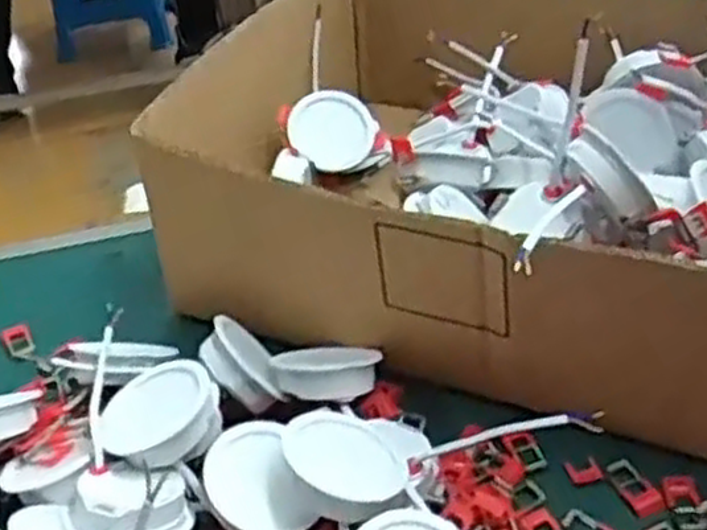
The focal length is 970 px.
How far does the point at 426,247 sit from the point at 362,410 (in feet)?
0.402

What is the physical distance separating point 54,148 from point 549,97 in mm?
2025

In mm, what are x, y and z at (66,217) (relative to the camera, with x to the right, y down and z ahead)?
(-619, -103, 2086)

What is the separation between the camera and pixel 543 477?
60.5 cm

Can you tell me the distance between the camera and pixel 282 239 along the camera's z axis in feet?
2.080

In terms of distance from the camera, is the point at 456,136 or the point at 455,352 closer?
the point at 455,352

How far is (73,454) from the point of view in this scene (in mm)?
608

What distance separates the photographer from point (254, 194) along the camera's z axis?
62.2 cm

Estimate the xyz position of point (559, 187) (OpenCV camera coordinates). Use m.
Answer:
(0.133, -0.051, 0.628)

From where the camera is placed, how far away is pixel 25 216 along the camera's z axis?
6.813 ft

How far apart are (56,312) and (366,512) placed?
0.336 meters

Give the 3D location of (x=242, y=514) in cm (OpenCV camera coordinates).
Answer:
(-6.3, 14.0, 56.3)

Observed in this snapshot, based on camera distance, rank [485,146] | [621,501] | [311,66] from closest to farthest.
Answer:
[621,501] → [485,146] → [311,66]

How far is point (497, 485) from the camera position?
1.956 feet

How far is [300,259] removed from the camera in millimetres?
638

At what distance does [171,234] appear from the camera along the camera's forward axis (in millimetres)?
685

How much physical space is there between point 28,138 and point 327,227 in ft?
7.342

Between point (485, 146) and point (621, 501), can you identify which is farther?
point (485, 146)

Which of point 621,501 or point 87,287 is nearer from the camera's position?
point 621,501

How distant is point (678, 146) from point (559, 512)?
270 millimetres

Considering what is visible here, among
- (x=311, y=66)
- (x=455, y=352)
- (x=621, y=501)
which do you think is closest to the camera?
(x=621, y=501)

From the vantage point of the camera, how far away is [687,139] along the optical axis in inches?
26.82

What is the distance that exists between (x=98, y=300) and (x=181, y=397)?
20.7cm
